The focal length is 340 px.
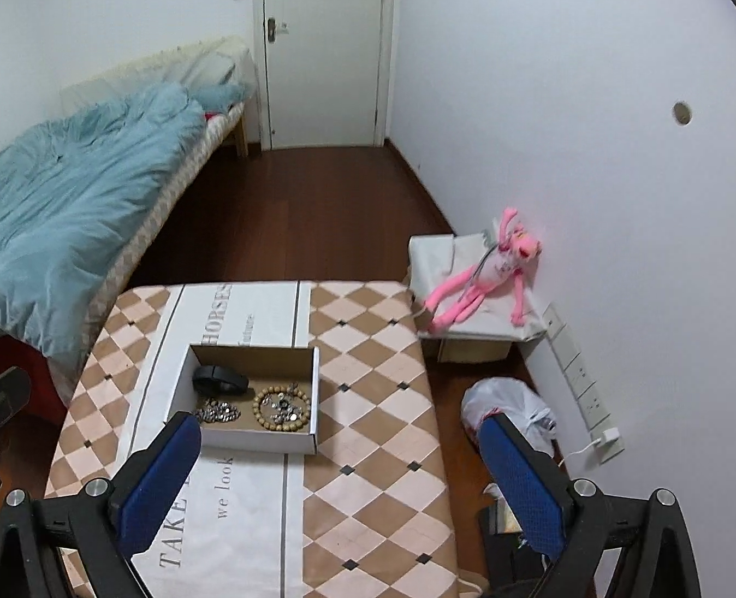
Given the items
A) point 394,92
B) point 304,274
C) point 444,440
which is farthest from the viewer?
point 394,92

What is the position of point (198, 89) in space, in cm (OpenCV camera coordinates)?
(-102.3, -134.5, 162.6)

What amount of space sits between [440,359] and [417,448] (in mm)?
570

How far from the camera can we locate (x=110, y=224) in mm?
584

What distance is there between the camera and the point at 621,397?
56.4 cm

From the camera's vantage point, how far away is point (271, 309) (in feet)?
1.823

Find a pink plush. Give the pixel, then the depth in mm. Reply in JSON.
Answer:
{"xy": [490, 276], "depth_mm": 951}

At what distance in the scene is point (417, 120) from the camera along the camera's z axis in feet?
5.749

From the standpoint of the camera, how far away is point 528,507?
0.072 meters

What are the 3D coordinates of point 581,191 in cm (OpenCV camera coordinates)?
(52.2, -26.6, 67.0)

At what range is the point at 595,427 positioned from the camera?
2.079 ft

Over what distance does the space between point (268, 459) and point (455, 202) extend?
1329 millimetres

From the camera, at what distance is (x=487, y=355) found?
955 mm

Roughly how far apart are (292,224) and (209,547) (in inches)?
57.45

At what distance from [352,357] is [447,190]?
1.218 meters

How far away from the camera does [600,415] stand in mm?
624

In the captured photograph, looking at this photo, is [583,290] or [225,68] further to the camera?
[225,68]

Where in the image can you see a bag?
[506,404]

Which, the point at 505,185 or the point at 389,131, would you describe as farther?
the point at 389,131
